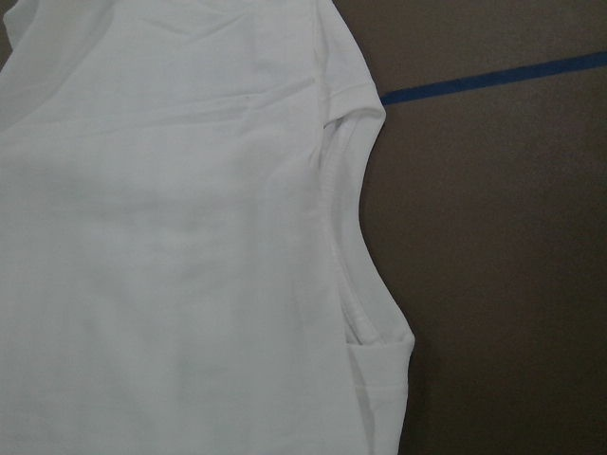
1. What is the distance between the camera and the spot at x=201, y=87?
0.345 m
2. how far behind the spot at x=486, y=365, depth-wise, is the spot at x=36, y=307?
0.095 m
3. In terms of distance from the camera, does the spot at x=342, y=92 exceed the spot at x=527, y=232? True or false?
true
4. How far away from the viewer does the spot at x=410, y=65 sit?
0.294 m
